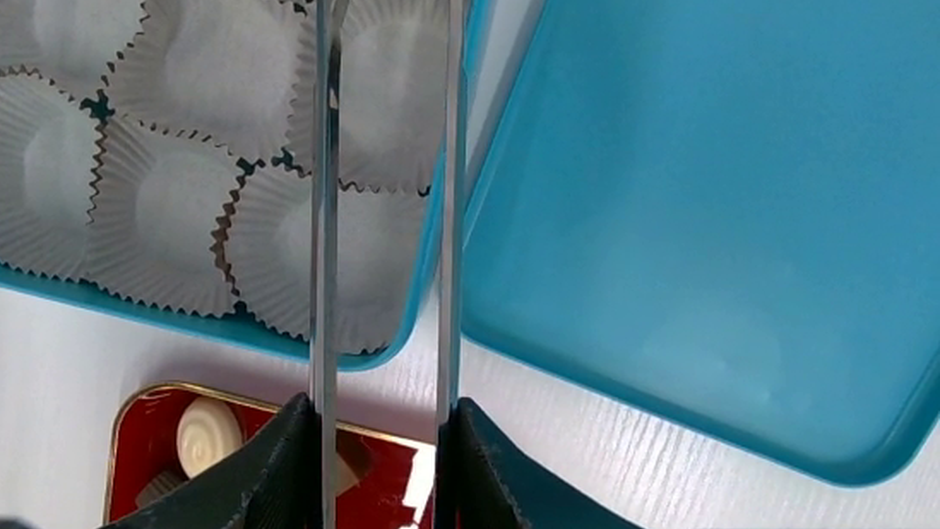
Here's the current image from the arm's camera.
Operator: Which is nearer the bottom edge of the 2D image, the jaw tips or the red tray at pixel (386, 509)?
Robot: the red tray at pixel (386, 509)
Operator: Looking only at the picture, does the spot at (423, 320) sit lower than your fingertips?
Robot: no
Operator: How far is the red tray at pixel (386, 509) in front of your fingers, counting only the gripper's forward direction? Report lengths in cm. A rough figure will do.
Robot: 4 centimetres
